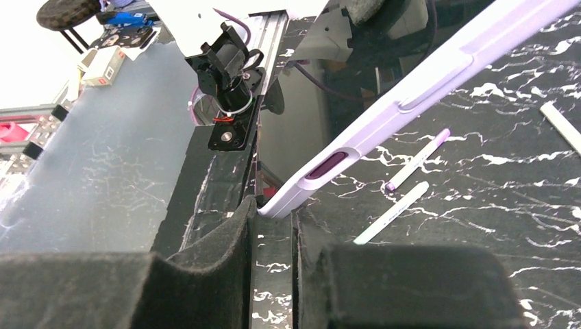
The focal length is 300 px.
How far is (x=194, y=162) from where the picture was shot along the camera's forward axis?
0.511 m

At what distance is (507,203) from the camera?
352mm

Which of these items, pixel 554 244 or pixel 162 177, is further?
pixel 162 177

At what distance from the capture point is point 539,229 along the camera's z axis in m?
0.329

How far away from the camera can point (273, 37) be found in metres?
0.652

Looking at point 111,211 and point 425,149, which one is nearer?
point 425,149

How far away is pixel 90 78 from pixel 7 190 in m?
0.302

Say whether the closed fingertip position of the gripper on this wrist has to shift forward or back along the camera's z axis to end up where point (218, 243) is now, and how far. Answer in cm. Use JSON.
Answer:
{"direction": "back", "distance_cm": 6.4}

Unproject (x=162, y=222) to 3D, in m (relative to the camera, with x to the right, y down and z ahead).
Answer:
(-0.201, 0.085, 0.460)

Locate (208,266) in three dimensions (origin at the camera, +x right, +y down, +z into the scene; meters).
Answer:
(-0.018, 0.021, 0.065)

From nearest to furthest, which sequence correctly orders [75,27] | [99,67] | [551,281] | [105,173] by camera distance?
[551,281] < [105,173] < [99,67] < [75,27]

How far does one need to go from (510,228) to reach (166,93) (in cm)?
64.6

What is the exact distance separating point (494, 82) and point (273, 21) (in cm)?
47.1

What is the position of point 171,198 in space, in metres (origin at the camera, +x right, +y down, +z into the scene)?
(-0.194, 0.050, 0.481)

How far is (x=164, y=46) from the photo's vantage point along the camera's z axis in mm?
749

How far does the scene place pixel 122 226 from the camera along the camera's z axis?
477 mm

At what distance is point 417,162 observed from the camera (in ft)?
1.323

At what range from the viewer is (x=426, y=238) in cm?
35.5

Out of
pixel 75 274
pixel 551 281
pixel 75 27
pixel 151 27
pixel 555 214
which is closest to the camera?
pixel 75 274

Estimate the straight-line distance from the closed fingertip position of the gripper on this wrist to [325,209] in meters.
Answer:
0.265

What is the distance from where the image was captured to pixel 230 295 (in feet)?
0.274

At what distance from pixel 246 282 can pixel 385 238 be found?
288 mm

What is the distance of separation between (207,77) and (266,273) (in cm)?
29.4

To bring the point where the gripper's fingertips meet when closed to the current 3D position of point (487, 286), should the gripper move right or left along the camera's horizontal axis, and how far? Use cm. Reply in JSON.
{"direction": "right", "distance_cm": 2.9}

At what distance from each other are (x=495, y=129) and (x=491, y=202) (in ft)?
0.371

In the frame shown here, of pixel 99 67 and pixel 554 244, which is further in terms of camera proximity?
pixel 99 67

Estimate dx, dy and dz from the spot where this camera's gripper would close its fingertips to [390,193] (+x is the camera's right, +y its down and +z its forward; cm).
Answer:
(14.0, 1.7, 24.6)
